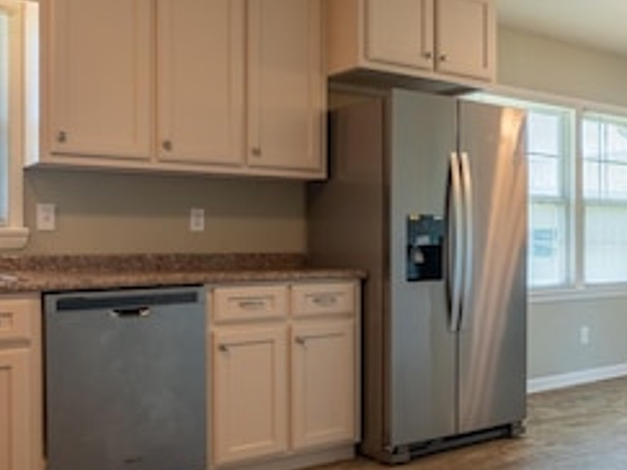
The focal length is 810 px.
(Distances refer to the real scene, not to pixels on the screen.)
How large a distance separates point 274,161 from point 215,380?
3.61 feet

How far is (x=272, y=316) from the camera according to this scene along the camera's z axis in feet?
12.3

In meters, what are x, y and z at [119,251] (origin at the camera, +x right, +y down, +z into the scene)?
(-0.85, 0.08, 3.91)

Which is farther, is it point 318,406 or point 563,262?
point 563,262

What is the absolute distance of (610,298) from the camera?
19.2 feet

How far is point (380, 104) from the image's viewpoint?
393 centimetres

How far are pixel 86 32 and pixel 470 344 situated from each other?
2.29m

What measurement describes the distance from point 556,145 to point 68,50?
11.2ft

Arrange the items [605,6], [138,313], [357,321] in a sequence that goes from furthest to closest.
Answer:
[605,6], [357,321], [138,313]

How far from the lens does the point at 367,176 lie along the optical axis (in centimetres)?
399

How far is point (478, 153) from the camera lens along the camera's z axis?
13.7 feet

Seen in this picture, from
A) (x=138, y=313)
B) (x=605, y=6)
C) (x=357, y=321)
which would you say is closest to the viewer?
(x=138, y=313)

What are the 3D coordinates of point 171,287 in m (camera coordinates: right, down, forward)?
(-0.56, 0.22, 3.49)

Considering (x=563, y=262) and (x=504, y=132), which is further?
(x=563, y=262)

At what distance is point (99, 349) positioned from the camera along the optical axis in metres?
3.33

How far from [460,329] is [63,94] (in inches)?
82.9

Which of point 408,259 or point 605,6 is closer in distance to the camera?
point 408,259

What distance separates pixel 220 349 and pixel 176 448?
44cm

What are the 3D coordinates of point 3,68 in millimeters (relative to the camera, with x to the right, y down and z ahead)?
(-1276, -699, 3756)

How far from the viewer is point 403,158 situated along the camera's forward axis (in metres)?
3.90

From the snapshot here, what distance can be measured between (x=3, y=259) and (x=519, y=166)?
2.53m

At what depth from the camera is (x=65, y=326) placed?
3.26 metres

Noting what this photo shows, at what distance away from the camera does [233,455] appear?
11.9 ft
